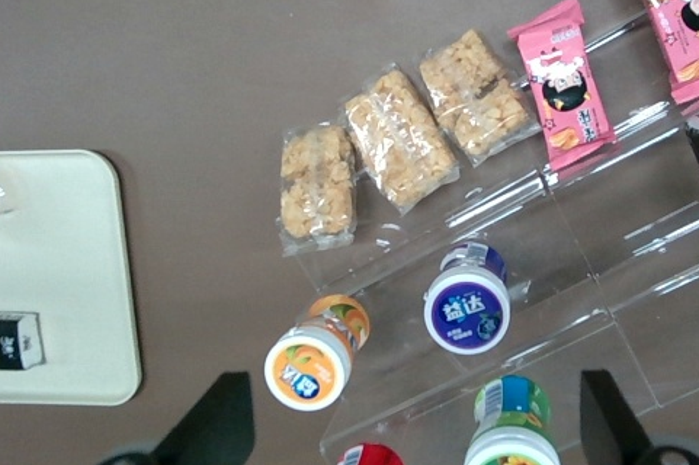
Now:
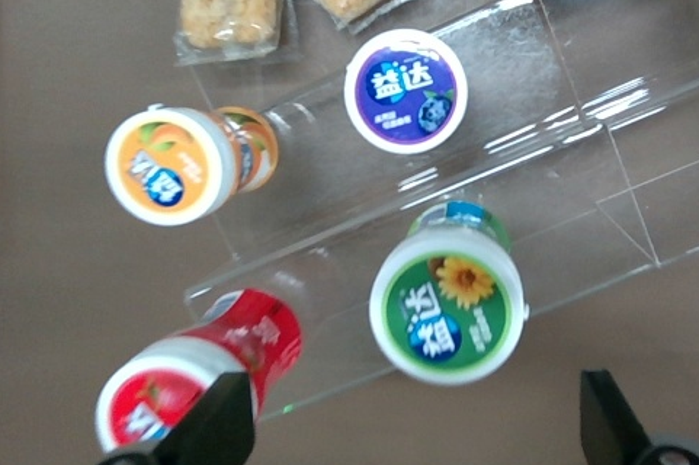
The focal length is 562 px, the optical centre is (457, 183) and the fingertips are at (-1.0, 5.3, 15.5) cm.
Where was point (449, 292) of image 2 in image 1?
out of view
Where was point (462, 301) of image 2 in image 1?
out of view
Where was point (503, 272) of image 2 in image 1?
[546, 463]
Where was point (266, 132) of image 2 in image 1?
[361, 314]
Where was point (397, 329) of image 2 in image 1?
out of view
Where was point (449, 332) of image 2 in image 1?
out of view
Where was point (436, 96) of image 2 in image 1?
[488, 316]
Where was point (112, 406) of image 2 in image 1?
out of view
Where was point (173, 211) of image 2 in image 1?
[312, 402]
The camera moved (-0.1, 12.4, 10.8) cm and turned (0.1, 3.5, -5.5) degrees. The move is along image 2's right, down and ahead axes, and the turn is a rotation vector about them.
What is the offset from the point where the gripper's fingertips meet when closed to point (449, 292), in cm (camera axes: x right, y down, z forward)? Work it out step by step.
Match in image 1: out of view, so can't triangulate
Depth by eye ~ 19.5 cm
Right of the camera = (x - centre x) * depth / focal length = (449 - 457) * 19.5 / 562 = -0.3 cm
Down from the camera = (y - centre y) * depth / focal length = (292 - 183) * 19.5 / 562 = 3.8 cm
From the fingertips = (right, down, depth) - fingertips = (-0.3, 3.8, 19.5) - (-1.0, 5.3, 15.5) = (0.7, -1.5, 4.0) cm
Would closing now pinch that exact spot? no
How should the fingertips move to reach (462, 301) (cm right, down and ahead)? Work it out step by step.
Match in image 1: out of view, so can't triangulate
Depth by eye ~ 19.5 cm
Right of the camera = (x - centre x) * depth / focal length = (462 - 457) * 19.5 / 562 = 0.2 cm
Down from the camera = (y - centre y) * depth / focal length = (301 - 183) * 19.5 / 562 = 4.1 cm
From the fingertips = (right, down, depth) - fingertips = (0.2, 4.1, 19.5) - (-1.0, 5.3, 15.5) = (1.2, -1.2, 4.0) cm
Would closing now pinch that exact spot? no
